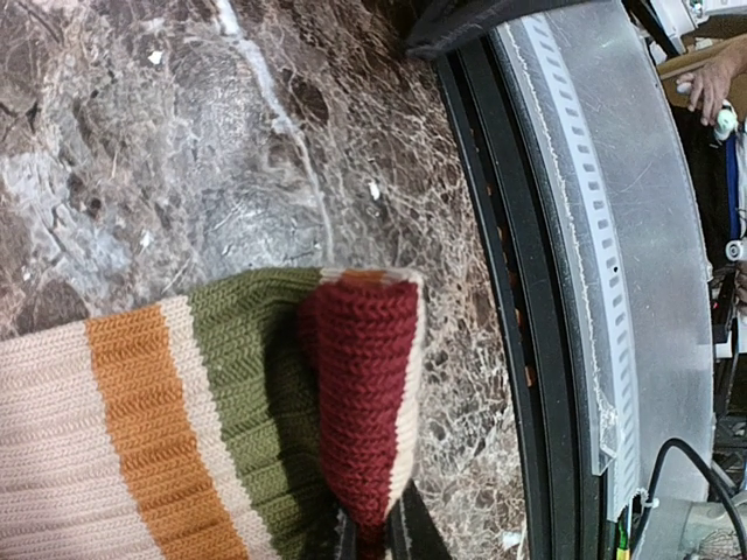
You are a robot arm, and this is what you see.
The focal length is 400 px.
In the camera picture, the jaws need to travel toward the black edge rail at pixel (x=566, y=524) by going down.
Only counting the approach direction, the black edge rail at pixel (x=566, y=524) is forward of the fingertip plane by 1.3 inches.
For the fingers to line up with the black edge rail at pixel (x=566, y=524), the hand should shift 3.9 inches right.
